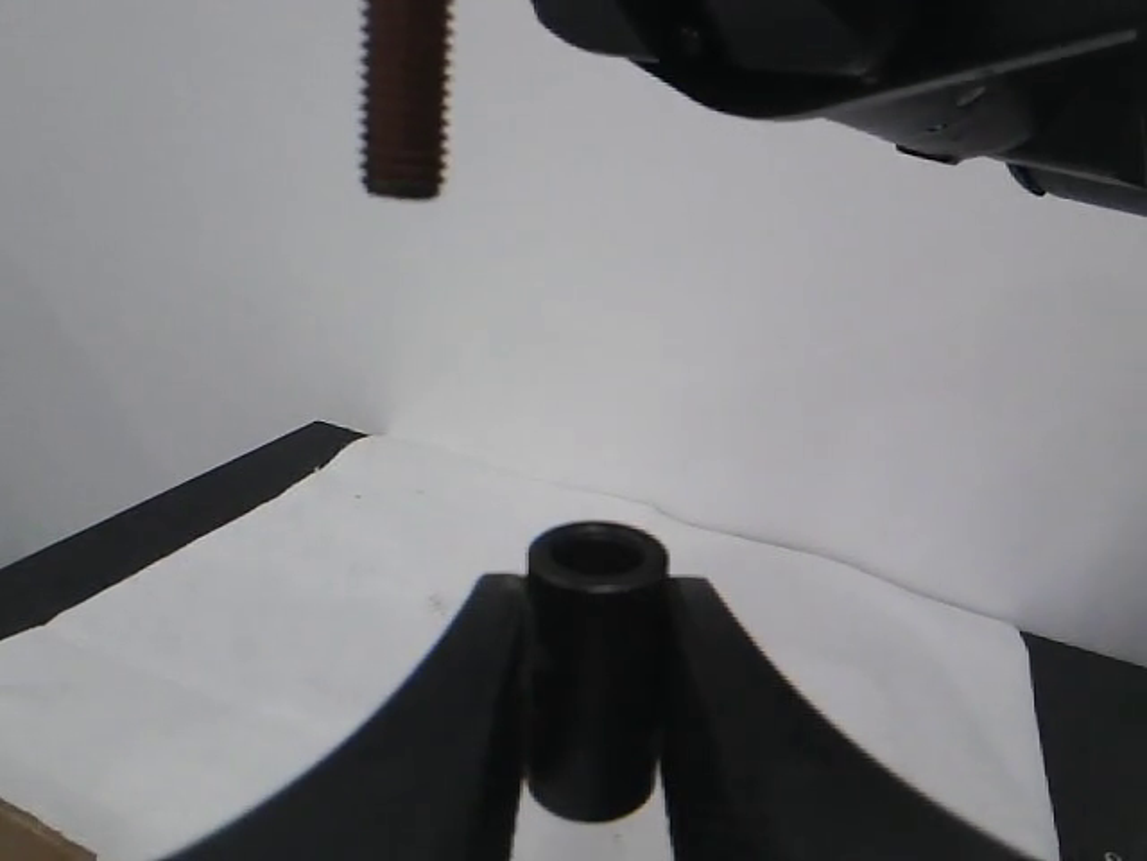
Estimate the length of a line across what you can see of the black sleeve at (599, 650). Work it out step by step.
Actual span ≈ 3.6 cm
Edge pixels: (598, 522), (601, 822)
Span in pixels = √((601 - 598)² + (822 - 522)²) = 300 px
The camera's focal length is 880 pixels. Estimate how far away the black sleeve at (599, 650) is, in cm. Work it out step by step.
Distance from the camera = focal length · actual span / span in pixels = 880 · 3.6 / 300 = 10.6 cm
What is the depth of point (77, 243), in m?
0.909
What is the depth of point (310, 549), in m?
0.660
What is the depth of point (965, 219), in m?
0.601
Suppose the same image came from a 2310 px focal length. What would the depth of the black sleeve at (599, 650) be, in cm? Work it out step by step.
Distance from the camera = focal length · actual span / span in pixels = 2310 · 3.6 / 300 = 27.7 cm
